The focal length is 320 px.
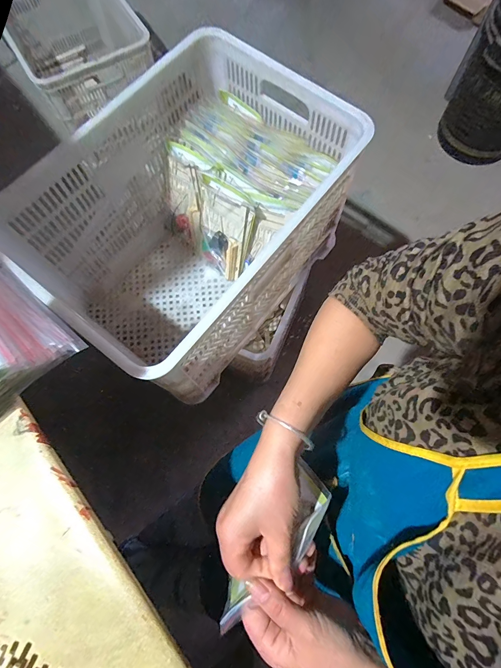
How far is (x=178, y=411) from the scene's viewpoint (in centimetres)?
99.6

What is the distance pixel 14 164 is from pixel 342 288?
1.664m

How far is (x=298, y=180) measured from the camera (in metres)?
0.698

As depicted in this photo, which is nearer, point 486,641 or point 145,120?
point 486,641

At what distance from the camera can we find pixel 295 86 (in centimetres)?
66.2

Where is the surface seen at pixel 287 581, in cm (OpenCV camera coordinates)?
(3.3, 22.4, 26.6)

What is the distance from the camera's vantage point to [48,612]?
284mm

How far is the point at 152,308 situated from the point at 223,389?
0.358 metres

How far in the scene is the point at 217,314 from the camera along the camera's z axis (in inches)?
22.05

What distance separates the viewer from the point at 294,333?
1145 millimetres

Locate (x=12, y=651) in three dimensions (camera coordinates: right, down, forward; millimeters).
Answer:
(-213, 286, 270)

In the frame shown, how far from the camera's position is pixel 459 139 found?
4.542 ft

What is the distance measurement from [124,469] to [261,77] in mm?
957

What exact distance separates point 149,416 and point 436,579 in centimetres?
86.7

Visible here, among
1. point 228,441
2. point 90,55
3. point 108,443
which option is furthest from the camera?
point 90,55

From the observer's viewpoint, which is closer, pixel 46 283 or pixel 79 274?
pixel 46 283

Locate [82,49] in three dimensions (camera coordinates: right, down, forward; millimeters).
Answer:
(-731, -1232, 1590)

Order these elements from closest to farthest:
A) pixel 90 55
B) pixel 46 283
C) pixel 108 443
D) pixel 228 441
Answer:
pixel 46 283 < pixel 108 443 < pixel 228 441 < pixel 90 55

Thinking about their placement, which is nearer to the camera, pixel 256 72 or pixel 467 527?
pixel 467 527

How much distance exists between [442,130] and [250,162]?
1134 millimetres

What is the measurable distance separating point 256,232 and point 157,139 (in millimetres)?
281

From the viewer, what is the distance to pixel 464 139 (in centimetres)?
138.2

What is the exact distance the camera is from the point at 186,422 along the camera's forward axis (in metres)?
0.997
